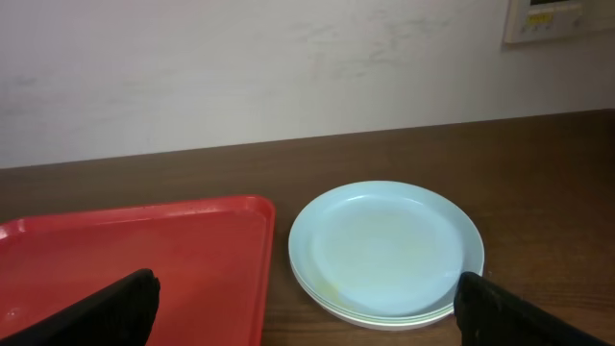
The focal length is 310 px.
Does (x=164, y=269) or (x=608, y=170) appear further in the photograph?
(x=608, y=170)

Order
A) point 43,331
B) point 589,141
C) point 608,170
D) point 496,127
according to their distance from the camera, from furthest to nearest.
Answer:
point 496,127, point 589,141, point 608,170, point 43,331

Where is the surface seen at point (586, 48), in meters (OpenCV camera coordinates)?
(0.497, -0.217, 0.545)

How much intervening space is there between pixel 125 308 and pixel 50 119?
714mm

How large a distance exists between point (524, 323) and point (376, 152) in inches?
19.01

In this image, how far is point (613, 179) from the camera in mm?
400

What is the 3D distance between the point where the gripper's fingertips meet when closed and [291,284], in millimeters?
228

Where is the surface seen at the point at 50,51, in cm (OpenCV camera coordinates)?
(-45.3, -21.4, 55.0)

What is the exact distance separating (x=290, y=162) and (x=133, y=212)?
0.251 metres

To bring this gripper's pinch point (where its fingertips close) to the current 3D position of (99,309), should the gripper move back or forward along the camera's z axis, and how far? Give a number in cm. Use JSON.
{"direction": "back", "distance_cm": 2.5}

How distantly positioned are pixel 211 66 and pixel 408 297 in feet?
1.613

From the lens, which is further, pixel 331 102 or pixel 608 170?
pixel 331 102

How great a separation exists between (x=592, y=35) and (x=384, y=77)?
0.357 meters

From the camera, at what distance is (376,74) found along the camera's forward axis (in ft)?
1.865

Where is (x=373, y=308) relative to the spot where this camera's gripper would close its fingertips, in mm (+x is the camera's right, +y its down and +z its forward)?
(60, 85, 177)

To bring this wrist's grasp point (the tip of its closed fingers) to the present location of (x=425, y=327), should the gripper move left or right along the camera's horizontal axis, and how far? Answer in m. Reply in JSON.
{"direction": "right", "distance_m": 0.099}

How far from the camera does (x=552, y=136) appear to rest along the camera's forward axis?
51.7cm

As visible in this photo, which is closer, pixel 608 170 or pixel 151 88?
pixel 608 170

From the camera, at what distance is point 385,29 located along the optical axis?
53.3cm

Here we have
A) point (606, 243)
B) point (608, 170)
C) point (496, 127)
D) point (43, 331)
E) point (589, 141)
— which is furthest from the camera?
point (496, 127)

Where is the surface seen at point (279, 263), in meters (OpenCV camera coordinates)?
(-0.027, 0.099, 0.335)

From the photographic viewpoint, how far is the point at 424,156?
1.660 feet

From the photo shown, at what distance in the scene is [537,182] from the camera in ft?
1.351

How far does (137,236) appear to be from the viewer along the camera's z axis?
1.321ft

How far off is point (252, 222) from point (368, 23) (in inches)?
15.15

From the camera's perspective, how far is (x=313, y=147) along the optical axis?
1.907ft

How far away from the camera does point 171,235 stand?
39.7 cm
